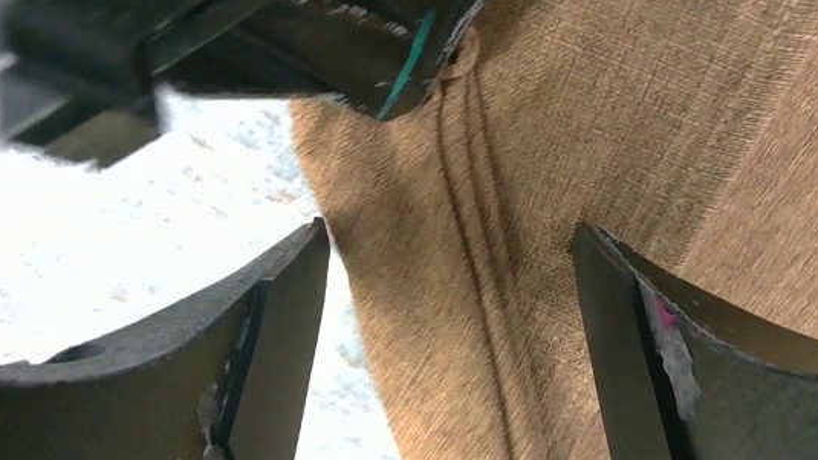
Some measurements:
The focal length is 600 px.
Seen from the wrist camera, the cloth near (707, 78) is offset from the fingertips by 6.6cm to the right.
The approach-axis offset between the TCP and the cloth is 3.3cm.
